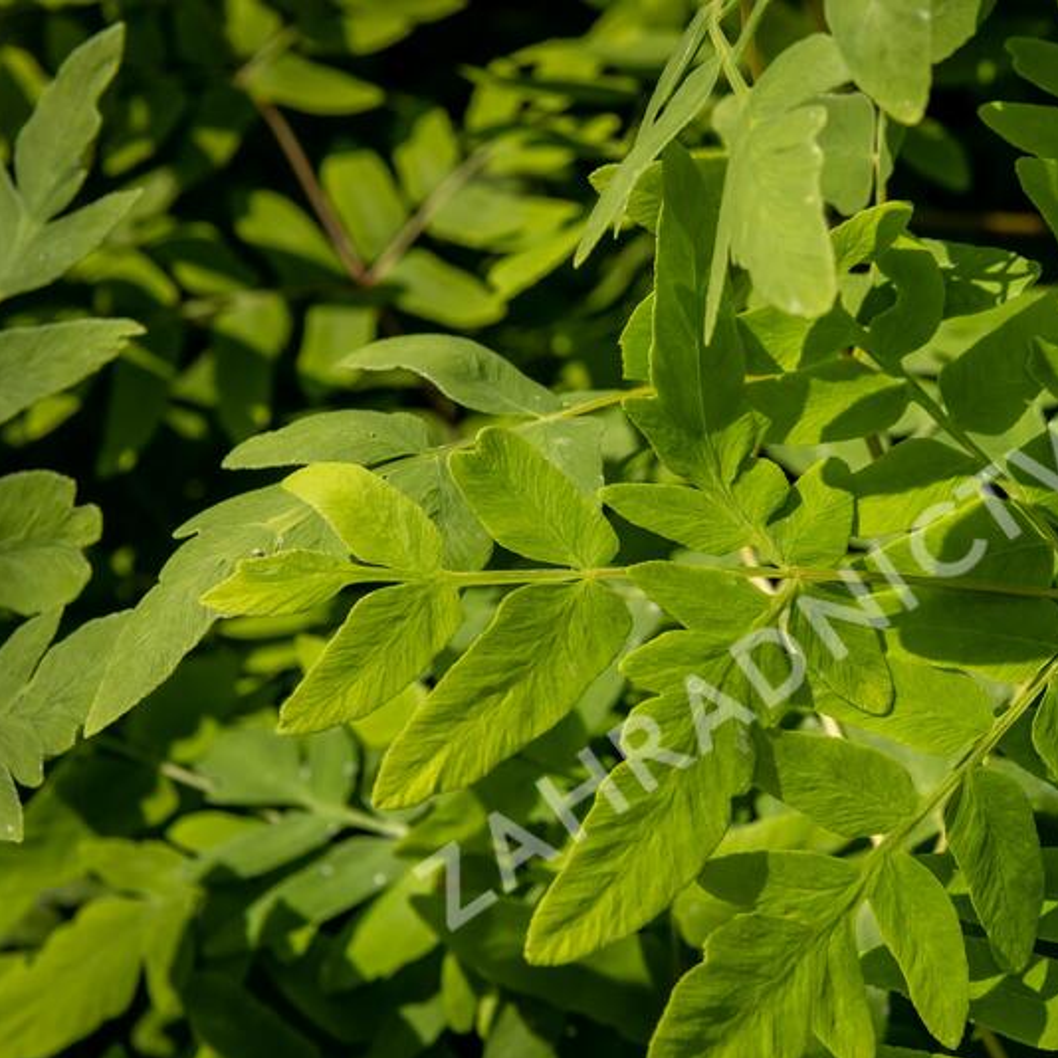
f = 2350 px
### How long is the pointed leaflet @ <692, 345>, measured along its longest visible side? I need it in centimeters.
5.9

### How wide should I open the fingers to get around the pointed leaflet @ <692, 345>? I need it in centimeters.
1.5

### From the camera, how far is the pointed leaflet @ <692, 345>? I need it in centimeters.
40.7

